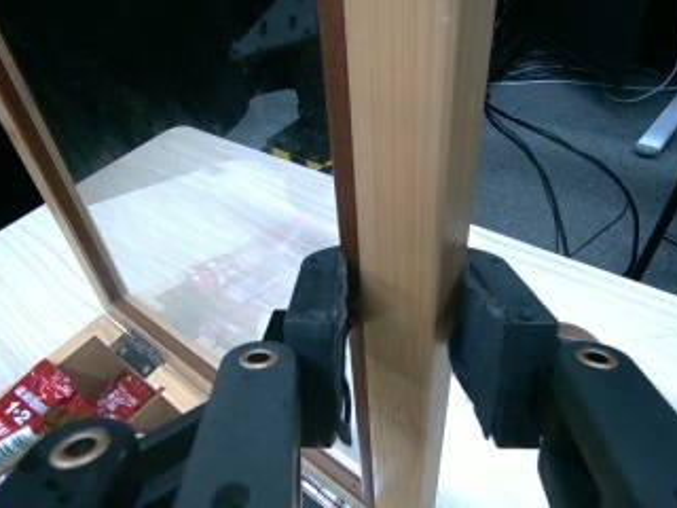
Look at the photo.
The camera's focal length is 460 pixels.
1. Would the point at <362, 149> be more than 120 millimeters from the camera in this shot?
Nope.
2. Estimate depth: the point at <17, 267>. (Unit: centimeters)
Approximately 46.7 centimeters.
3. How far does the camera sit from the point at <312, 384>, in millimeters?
Approximately 74 millimeters.
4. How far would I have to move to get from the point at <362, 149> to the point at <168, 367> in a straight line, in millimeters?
Approximately 221 millimeters.
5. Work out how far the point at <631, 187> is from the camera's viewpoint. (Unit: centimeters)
Approximately 131.0 centimeters.
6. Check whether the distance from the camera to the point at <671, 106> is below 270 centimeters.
Yep.
